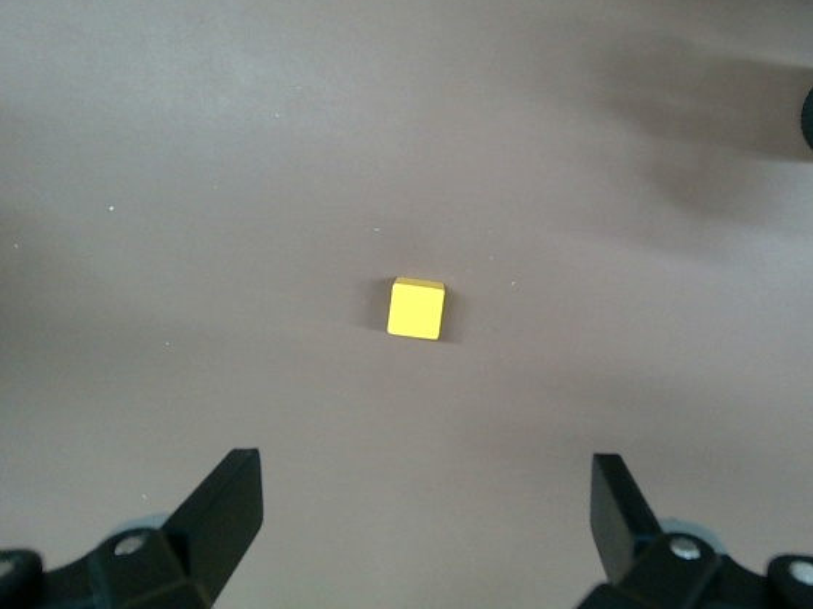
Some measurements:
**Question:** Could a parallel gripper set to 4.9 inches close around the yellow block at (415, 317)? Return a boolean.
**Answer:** True

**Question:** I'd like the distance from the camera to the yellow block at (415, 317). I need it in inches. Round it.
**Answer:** 21 inches

